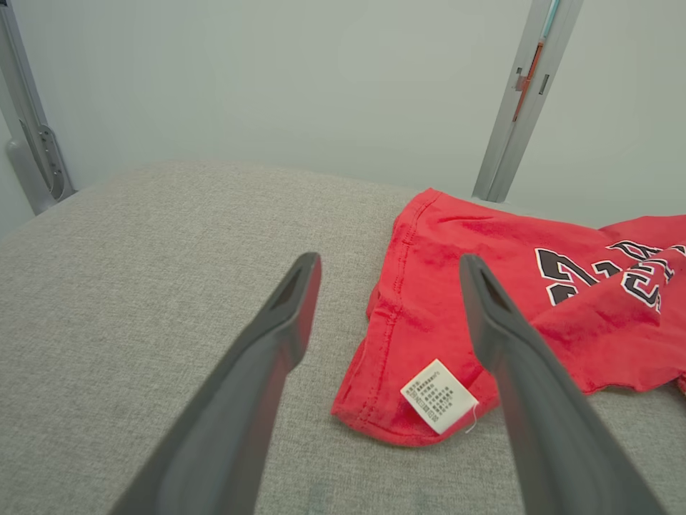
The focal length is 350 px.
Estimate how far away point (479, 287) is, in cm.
9.0
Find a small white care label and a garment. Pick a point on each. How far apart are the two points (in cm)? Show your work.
Small white care label: at (434, 392), depth ≈ 17.3 cm
Garment: at (634, 310), depth ≈ 26.1 cm
Difference in the image plane ≈ 17.0 cm
Depth difference = 26.1 - 17.3 = 8.8 cm
Straight-line distance = sqrt(difference in the image plane^2 + depth difference^2) = sqrt(17.0^2 + 8.8^2) = 19.1 cm
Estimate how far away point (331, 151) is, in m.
0.741
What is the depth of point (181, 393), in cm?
18.7
